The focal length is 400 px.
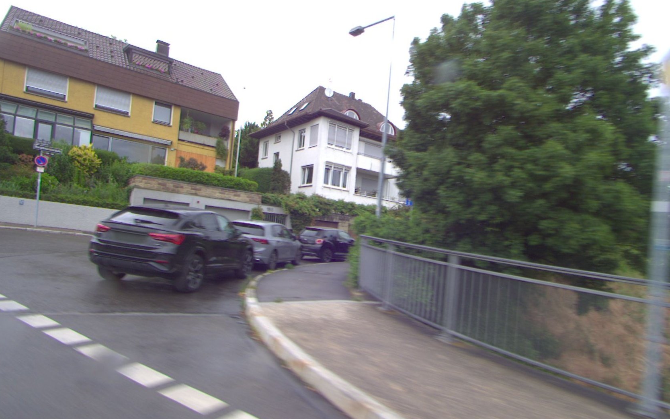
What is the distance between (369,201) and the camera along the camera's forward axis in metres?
36.7

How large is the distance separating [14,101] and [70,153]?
5.32m

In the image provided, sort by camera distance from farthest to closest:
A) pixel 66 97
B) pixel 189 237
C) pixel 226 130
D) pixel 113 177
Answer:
pixel 226 130, pixel 66 97, pixel 113 177, pixel 189 237

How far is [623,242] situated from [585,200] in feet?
6.43

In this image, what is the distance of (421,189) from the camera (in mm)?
9439

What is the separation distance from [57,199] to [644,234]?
22590 mm

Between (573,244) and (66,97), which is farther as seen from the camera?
(66,97)

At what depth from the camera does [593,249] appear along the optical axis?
8.80 meters

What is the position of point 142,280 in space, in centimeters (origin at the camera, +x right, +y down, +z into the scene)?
(-399, 142, 823)

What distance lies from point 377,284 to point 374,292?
181 mm

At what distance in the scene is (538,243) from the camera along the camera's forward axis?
8382 millimetres

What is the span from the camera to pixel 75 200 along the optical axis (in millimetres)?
19276

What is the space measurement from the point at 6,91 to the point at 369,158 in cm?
2544

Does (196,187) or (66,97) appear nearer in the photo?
(196,187)

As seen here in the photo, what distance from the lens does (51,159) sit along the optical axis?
20.0m

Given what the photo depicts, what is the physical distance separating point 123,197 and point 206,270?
1554 cm

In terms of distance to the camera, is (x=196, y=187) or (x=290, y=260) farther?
(x=196, y=187)

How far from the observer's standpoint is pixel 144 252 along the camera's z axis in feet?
22.2

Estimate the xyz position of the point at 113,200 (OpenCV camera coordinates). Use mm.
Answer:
(-11438, -413, 20739)

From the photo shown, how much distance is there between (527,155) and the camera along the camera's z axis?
7.94 metres

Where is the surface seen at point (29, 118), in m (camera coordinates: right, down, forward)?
(-17.20, -4.90, 22.91)

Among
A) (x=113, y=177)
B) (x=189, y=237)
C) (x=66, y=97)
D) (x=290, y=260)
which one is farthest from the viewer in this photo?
(x=66, y=97)

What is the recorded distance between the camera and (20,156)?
2054cm
